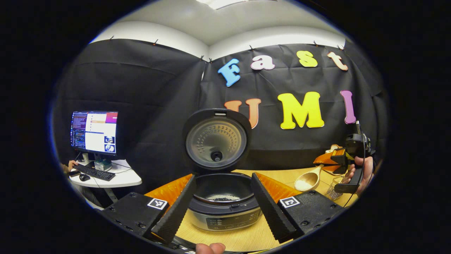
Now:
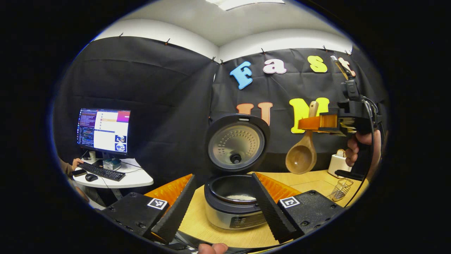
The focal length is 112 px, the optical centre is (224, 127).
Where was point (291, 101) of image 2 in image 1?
[279, 97]
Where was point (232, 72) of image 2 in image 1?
[219, 70]
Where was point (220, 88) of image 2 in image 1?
[208, 86]
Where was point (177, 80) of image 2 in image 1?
[164, 80]
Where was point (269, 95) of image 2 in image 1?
[257, 91]
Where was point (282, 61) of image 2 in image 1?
[271, 57]
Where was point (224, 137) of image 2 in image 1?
[202, 133]
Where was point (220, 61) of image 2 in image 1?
[209, 60]
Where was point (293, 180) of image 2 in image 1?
[285, 178]
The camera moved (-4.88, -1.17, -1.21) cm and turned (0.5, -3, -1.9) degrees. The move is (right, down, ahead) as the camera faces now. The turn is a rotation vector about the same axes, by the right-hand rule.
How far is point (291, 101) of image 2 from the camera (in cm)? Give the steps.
Match in image 1: (279, 97)
Lens distortion: too large to triangulate
Depth ≈ 69.7 cm
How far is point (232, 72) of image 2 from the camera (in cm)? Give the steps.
Match in image 1: (219, 70)
Lens distortion: too large to triangulate
Depth ≈ 103.3 cm
